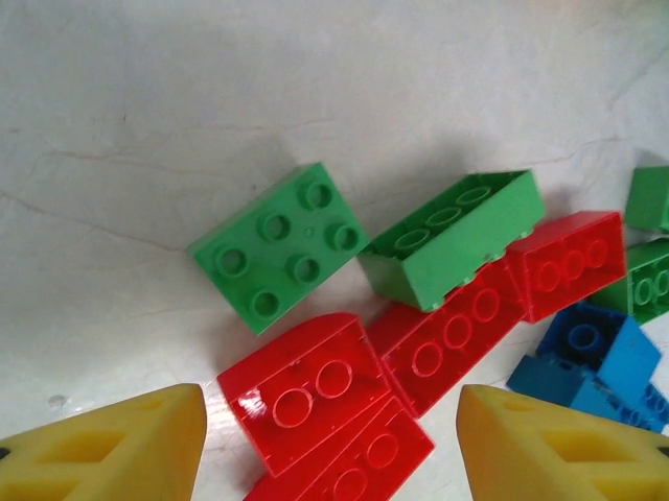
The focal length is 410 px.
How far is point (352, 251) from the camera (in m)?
0.129
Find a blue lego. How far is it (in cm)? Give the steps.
Location: (602, 339)
Opposite edges: (591, 369), (623, 313)
Apparent size = √((623 - 591)² + (369 - 313)²) = 64 px
Real size ≈ 2.9 cm
Distance = focal length × real size / apparent size = 410 × 2.9 / 64 = 18.6 cm
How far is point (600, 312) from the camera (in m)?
0.193
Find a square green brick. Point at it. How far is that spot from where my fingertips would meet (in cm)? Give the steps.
Where the fingertips would meet: pixel (332, 406), depth ≈ 9.3 cm
Square green brick: pixel (646, 213), depth ≈ 21.3 cm
Forward = object depth - fingertip depth = 21.3 - 9.3 = 12.0 cm
Right of the fingertips ≈ 16.6 cm
Down from the fingertips ≈ -5.5 cm
Straight-line distance = √(forward² + right² + down²) = √(12.0² + 16.6² + (-5.5)²) = 21.2 cm
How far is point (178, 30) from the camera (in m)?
0.122
